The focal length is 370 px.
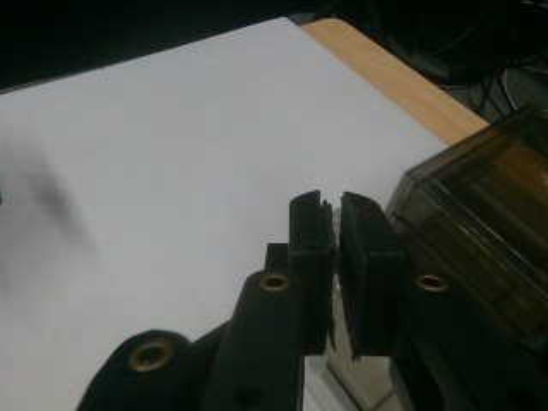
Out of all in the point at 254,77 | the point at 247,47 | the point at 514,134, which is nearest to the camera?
the point at 514,134

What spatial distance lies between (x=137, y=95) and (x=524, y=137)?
1.186ft

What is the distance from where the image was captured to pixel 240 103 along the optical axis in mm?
400

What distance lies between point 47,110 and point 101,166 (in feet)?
0.34

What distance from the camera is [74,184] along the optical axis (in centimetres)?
32.7

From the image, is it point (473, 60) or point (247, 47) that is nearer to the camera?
point (247, 47)

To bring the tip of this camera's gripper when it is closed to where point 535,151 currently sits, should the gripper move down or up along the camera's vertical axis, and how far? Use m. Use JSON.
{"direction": "up", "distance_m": 0.046}

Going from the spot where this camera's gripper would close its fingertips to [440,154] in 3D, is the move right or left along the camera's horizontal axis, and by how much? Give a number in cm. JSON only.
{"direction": "right", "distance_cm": 8.7}

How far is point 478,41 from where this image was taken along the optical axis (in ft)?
4.27

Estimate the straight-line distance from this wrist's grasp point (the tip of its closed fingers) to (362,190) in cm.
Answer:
23.3

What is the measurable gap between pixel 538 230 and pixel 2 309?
1.273ft

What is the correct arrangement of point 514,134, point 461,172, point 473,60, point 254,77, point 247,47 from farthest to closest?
1. point 473,60
2. point 247,47
3. point 254,77
4. point 514,134
5. point 461,172

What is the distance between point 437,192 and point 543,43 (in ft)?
6.46

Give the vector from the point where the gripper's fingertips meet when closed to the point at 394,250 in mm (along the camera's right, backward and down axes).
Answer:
(9, 38, 3)

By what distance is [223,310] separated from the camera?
265 mm

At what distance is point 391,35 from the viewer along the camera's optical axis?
1.39 meters

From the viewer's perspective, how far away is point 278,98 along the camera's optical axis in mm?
408

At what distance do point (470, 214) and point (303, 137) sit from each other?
206mm

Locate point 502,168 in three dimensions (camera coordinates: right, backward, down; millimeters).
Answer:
(177, -278, -29)

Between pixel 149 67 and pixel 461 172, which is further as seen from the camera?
pixel 149 67

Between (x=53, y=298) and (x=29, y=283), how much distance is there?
0.02 meters

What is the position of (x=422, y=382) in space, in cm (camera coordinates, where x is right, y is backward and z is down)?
(2.7, -6.5, 3.2)

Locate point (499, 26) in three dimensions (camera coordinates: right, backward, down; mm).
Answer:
(787, -1249, -626)

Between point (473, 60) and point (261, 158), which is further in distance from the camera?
point (473, 60)

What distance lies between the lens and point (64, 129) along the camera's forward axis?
0.37 meters

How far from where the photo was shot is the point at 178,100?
1.308 feet

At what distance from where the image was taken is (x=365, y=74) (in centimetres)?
47.3
